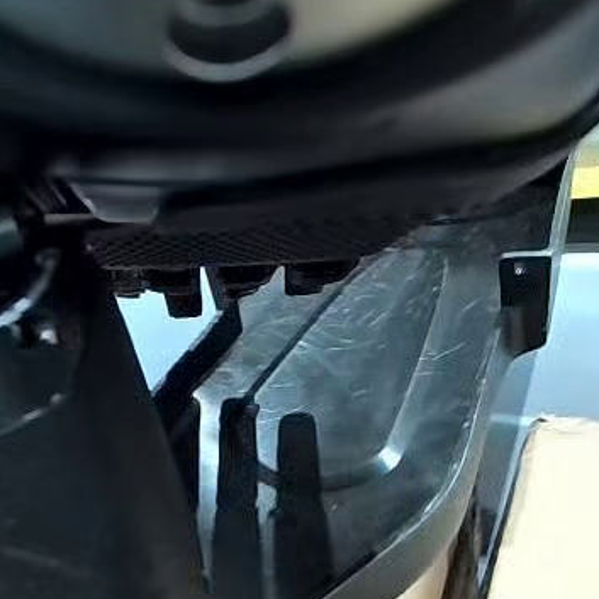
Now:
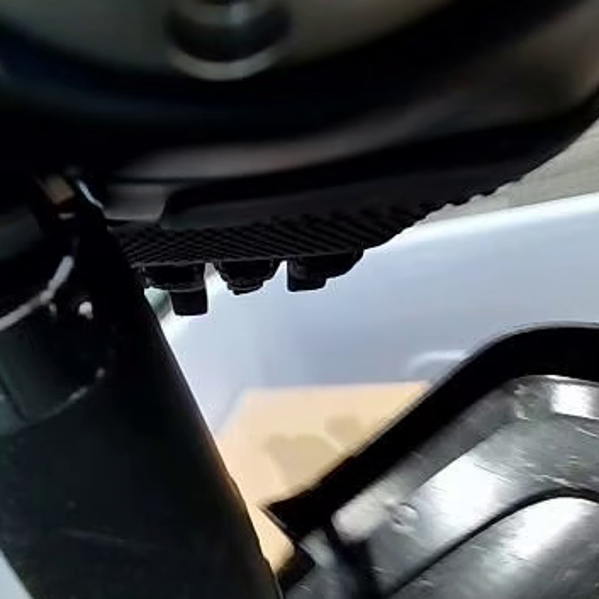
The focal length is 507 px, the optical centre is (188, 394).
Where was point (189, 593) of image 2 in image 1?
on the gripper
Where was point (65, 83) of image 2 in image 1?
on the gripper
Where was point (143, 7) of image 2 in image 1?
on the gripper
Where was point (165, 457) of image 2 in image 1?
on the gripper
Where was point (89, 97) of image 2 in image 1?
on the gripper
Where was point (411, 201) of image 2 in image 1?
on the gripper
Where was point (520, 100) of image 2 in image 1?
on the gripper
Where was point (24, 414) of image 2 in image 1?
on the gripper
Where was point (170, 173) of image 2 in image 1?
on the gripper
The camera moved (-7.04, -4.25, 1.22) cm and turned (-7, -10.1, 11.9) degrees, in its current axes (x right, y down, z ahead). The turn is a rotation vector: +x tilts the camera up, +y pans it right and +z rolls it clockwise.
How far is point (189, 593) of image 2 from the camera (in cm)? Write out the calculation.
Match in image 1: it moves with the camera, so can't triangulate
Estimated depth ~ 7.2 cm
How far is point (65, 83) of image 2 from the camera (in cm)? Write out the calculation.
Match in image 1: it moves with the camera, so can't triangulate
Estimated depth ~ 4.4 cm
